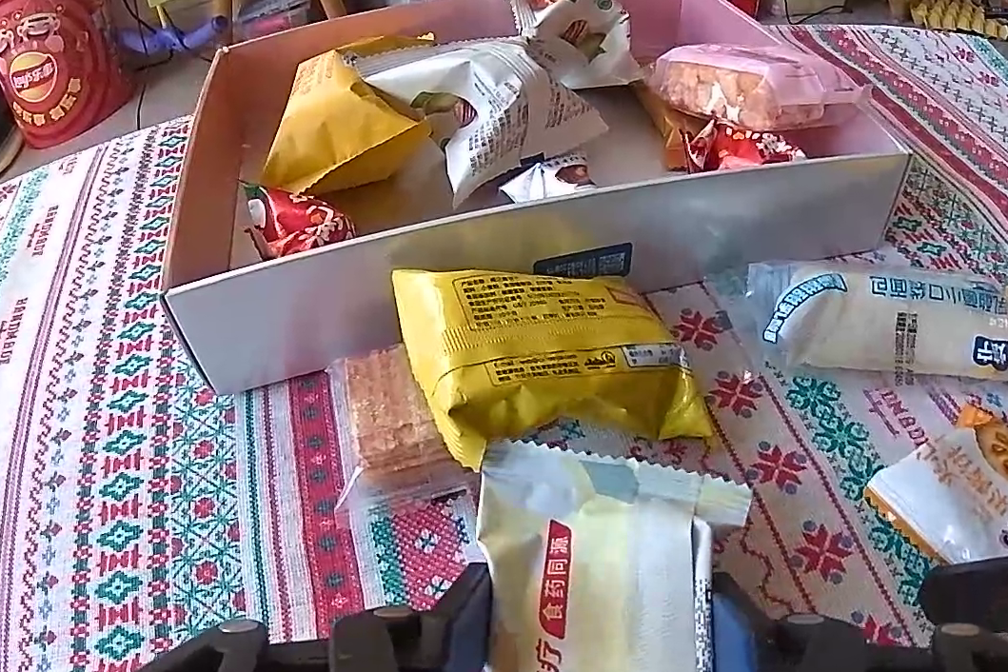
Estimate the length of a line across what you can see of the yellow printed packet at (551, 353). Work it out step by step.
Physical span ~ 6.7 cm
Edge pixels: (413, 372), (672, 338)
Apparent span = sqrt((672 - 413)**2 + (372 - 338)**2) = 261 px
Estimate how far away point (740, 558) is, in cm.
17.9
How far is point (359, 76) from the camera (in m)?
0.24
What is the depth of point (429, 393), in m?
0.17
